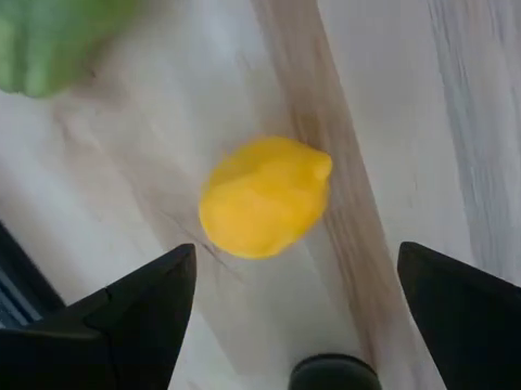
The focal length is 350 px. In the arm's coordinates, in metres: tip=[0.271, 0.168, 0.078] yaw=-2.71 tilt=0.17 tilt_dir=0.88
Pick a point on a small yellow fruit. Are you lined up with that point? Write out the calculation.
Small yellow fruit: at (264, 197)
Spot straight below the gripper: (304, 200)
Offset right in the picture ≈ -0.017 m
Offset up in the picture ≈ 0.002 m
Picture right, in the arm's axes = (cos(yaw), sin(yaw)) = (cos(-2.71), sin(-2.71)) = (-0.908, -0.418)
Picture up, in the arm's axes = (-sin(yaw), cos(yaw)) = (0.418, -0.908)
Move = offset right × picture right + offset up × picture up = -0.017 × (-0.908, -0.418) + 0.002 × (0.418, -0.908) = (0.016, 0.005) m
New position = tip + move = (0.271, 0.168) + (0.016, 0.005) = (0.287, 0.173) m
Length of the move = √(0.016² + 0.005²) = 0.017 m
Lined up (within 0.02 m)? 0.017 < 0.02, so yes
